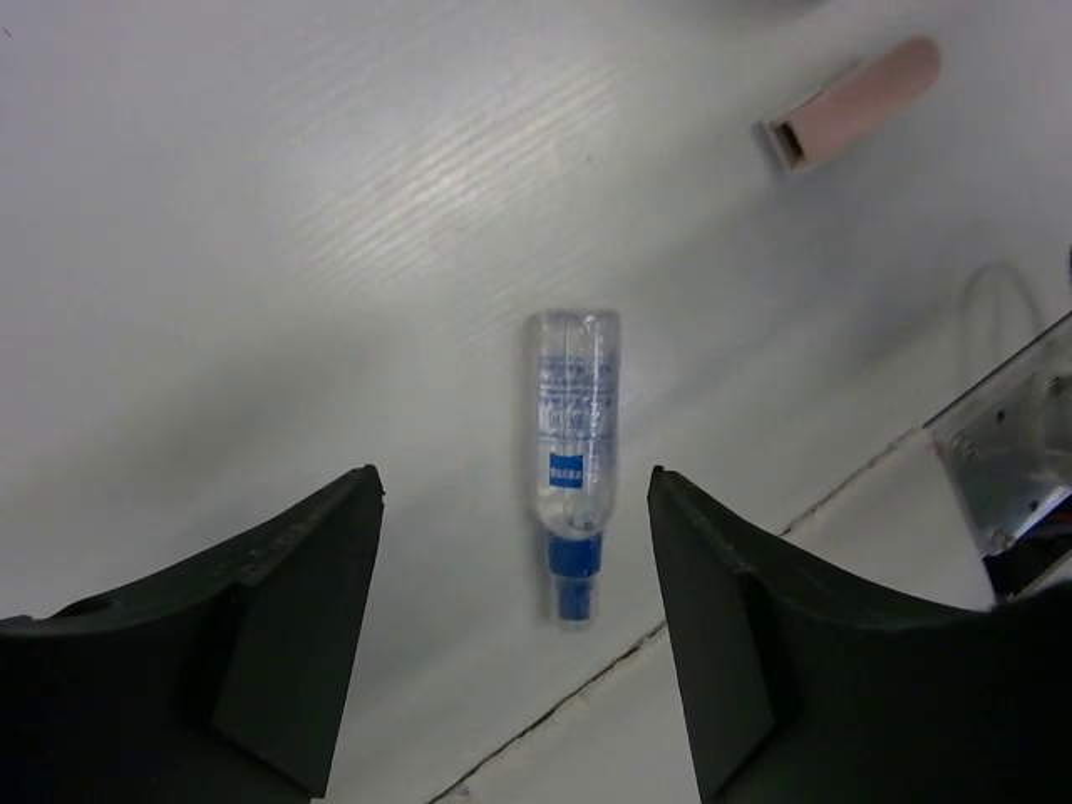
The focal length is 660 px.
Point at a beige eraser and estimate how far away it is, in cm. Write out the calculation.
Location: (850, 108)
Opposite edges: (844, 77), (876, 128)
Apparent size = √((876 − 844)² + (128 − 77)²) = 60 px
Actual size ≈ 2.5 cm
Depth = focal length × actual size / apparent size = 660 × 2.5 / 60 = 27.5 cm
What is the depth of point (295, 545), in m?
0.100
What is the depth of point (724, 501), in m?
0.306
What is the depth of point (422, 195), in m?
0.249
